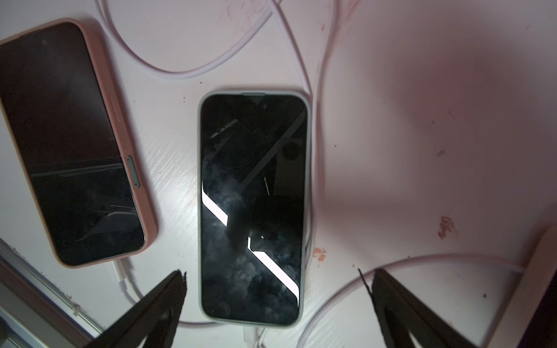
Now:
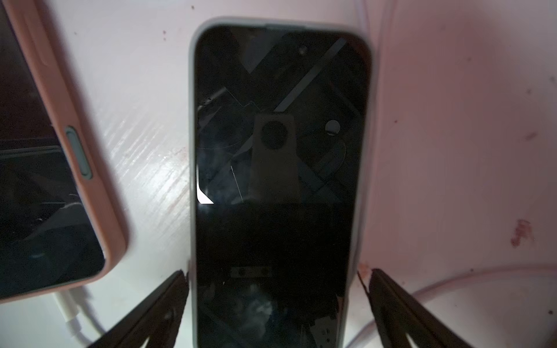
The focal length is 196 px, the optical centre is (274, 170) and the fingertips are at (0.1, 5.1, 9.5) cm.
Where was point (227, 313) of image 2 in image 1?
[221, 278]
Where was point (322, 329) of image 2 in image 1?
[287, 294]
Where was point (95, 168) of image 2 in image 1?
[141, 180]
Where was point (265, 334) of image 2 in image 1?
[247, 296]
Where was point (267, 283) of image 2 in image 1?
[247, 257]
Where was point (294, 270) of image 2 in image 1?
[265, 250]
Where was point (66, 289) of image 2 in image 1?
[119, 258]
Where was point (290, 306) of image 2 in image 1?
[264, 275]
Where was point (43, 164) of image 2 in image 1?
[113, 176]
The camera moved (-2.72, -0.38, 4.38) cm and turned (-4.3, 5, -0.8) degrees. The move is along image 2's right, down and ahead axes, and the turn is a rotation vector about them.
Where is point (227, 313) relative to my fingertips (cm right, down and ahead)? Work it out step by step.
In image 1: (221, 278)
Lens distortion: small
Without the rotation = (221, 278) rotated by (4.3, -5, 0.8) degrees = (203, 261)
Disparity in y = 261 − 313 = -52 px
Pixels from centre = 261 − 170 = 91 px
Depth = (focal length × move down − pixels from centre × move ahead) ÷ disparity = (196 × (-0.38) − 91 × 4.38) ÷ (-52) = (-74.48 − 398.58) ÷ (-52) = -473.06 ÷ (-52) = 9.1 cm
Right of the camera ≈ -2.2 cm
Down from the camera ≈ 6.2 cm
From the fingertips = (right, down, depth) − fingertips = (-2.2, 6.2, 9.1) − (0.1, 5.1, 9.5) = (-2.3, 1.1, -0.4) cm
Between the fingers? maybe
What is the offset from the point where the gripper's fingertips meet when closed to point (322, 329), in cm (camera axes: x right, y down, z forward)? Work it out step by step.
In image 1: (287, 294)
Lens distortion: small
Without the rotation = (287, 294) rotated by (4.3, -5, 0.8) degrees = (268, 274)
Disparity in y = 274 − 329 = -55 px
Pixels from centre = 274 − 170 = 104 px
Depth = (focal length × move down − pixels from centre × move ahead) ÷ disparity = (196 × (-0.38) − 104 × 4.38) ÷ (-55) = (-74.48 − 455.52) ÷ (-55) = -530 ÷ (-55) = 9.6 cm
Right of the camera ≈ 2.4 cm
Down from the camera ≈ 7.3 cm
From the fingertips = (right, down, depth) − fingertips = (2.4, 7.3, 9.6) − (0.1, 5.1, 9.5) = (2.3, 2.2, 0.1) cm
Between the fingers? no
